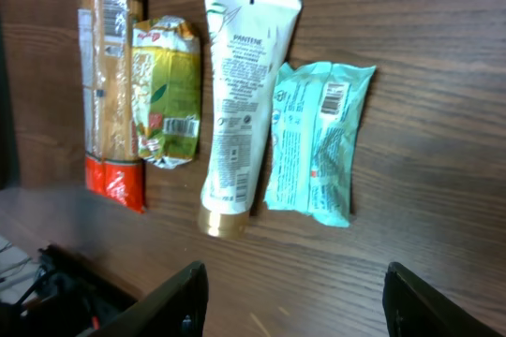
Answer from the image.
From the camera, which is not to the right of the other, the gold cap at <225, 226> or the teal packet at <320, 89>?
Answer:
The gold cap.
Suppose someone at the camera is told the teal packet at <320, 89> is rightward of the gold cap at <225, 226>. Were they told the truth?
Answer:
Yes.
